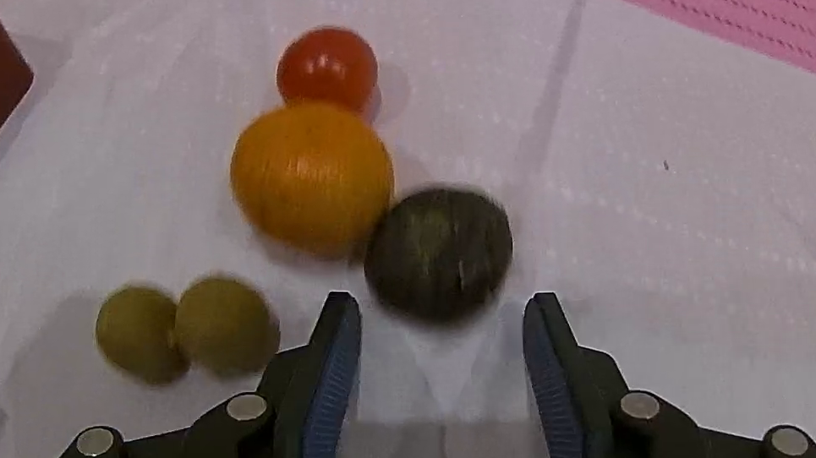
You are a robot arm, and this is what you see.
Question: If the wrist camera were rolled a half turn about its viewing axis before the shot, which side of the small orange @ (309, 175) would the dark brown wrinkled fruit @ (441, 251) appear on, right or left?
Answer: Left

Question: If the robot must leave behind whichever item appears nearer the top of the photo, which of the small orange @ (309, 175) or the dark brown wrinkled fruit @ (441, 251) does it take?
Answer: The dark brown wrinkled fruit

